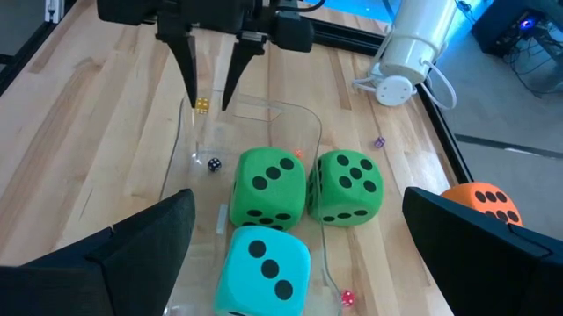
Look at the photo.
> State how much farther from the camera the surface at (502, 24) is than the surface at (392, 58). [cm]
~235.0 cm
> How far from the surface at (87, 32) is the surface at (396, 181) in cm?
~59.1 cm
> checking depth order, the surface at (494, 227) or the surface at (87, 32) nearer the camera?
the surface at (494, 227)
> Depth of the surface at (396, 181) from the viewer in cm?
~47.7 cm
